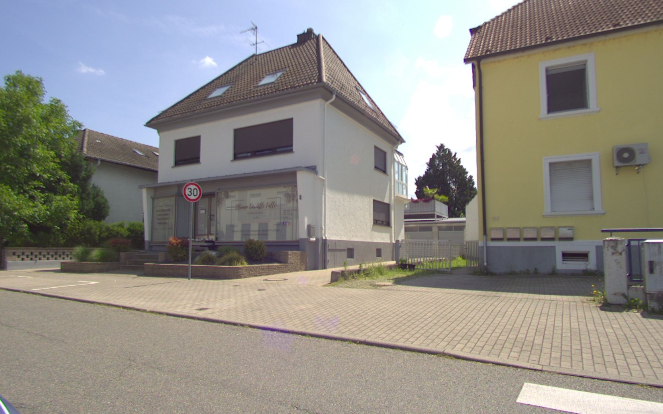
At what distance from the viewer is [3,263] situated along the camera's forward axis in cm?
1803

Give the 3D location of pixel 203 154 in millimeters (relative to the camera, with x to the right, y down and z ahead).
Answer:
(-6360, -2540, 19866)

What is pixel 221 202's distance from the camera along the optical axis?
59.8ft

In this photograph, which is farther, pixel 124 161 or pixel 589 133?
pixel 124 161

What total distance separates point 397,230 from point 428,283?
1487 cm

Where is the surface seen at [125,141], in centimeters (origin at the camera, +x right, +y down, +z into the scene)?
(-1647, -508, 3177)

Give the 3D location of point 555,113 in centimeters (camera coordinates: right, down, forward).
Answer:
(699, -284, 1271)

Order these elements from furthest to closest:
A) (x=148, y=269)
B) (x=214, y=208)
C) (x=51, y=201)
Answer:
(x=51, y=201) → (x=214, y=208) → (x=148, y=269)

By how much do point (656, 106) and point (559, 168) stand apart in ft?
9.41

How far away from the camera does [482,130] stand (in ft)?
44.6

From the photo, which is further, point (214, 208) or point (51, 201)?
point (51, 201)

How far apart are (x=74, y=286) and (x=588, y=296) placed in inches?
497

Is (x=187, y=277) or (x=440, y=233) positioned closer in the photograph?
(x=187, y=277)

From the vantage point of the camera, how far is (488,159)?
13.5m

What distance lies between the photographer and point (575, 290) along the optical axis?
8.78 m

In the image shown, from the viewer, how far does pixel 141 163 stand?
28034mm

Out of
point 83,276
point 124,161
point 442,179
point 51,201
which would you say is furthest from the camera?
point 442,179

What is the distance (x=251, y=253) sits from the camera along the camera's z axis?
13892 mm

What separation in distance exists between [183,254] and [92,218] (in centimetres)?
1322

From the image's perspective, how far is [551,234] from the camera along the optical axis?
1236 cm

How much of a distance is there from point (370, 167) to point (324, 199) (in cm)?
542

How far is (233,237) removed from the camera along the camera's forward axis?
1770 cm

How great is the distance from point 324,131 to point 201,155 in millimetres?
6899
